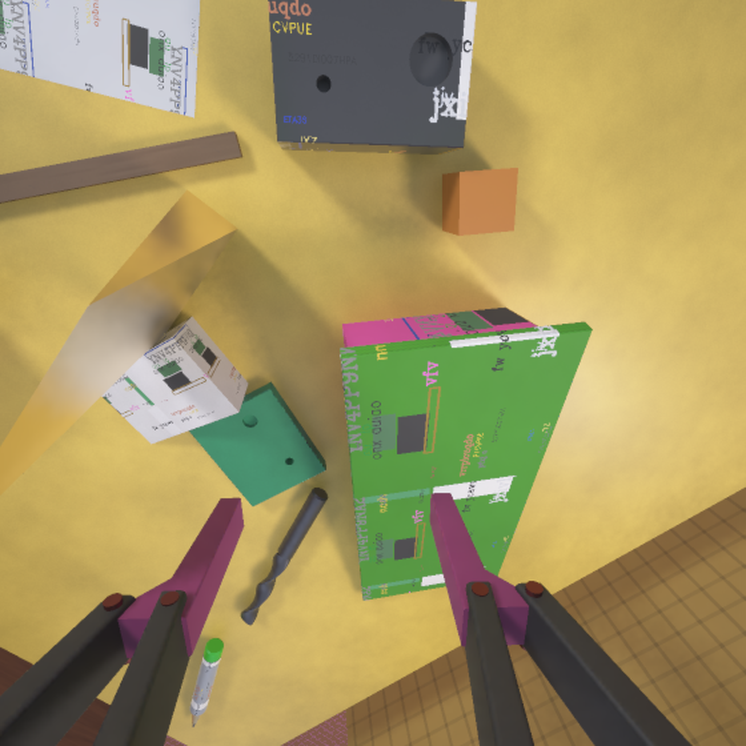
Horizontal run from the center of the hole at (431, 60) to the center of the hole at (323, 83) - 4.5 cm
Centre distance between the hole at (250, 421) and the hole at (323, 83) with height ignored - 17.5 cm
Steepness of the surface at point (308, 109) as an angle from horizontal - 0°
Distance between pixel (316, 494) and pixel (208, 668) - 18.2 cm
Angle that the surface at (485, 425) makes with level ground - 17°
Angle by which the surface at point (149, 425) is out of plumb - 63°
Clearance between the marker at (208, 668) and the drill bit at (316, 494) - 3.3 cm
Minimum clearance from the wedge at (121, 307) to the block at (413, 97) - 4.5 cm
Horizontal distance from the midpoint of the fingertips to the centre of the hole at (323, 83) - 15.5 cm
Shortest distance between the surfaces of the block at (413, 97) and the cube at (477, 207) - 0.9 cm
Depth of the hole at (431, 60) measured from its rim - 0.5 cm
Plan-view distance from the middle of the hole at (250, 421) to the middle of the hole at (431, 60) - 20.1 cm
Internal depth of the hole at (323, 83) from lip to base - 0.9 cm
